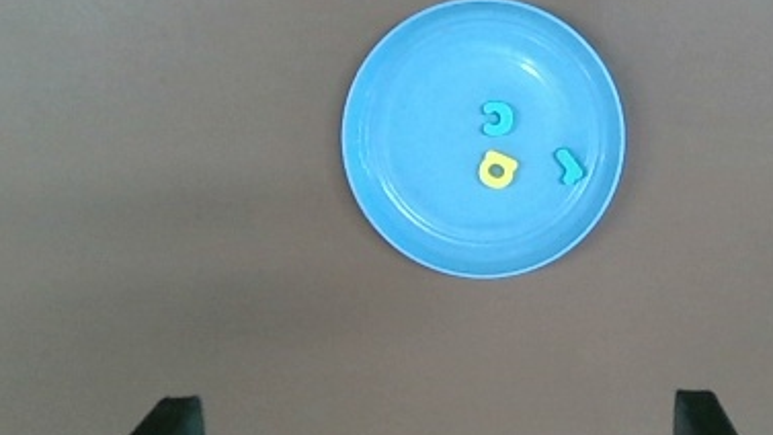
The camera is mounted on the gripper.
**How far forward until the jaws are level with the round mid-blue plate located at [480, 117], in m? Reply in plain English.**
The remaining forward travel before the fingers are even with the round mid-blue plate located at [480, 117] is 0.41 m.

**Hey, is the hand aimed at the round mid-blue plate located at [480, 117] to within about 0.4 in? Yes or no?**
No.

